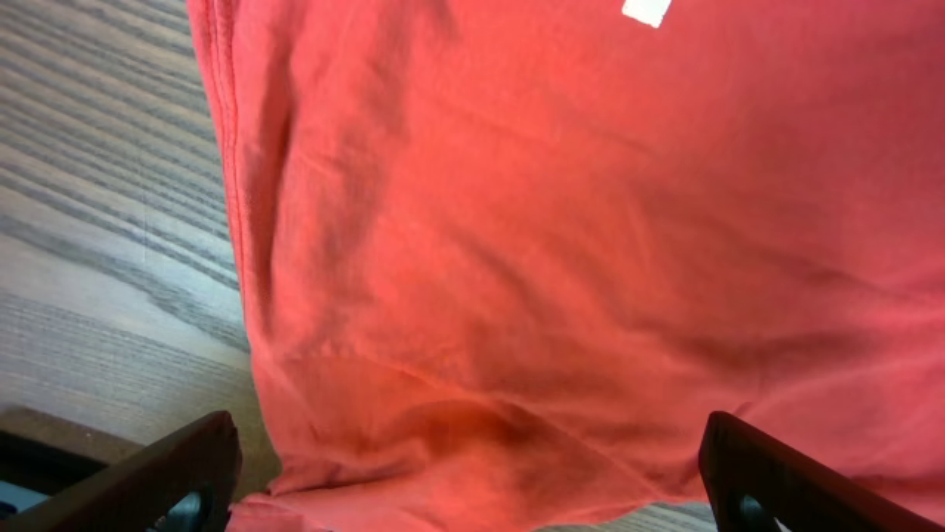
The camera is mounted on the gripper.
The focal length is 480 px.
<question>Tell me how much farther the gripper must advance to line up with the T-shirt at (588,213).
A: 110 mm
B: 53 mm</question>
<answer>A</answer>
<question>left or right of the jaws: the T-shirt
A: left
B: right</question>
<answer>B</answer>
<question>In the gripper's frame of reference, is the T-shirt up or down from the jaws' axis, and how much?</question>
<answer>7 mm up</answer>
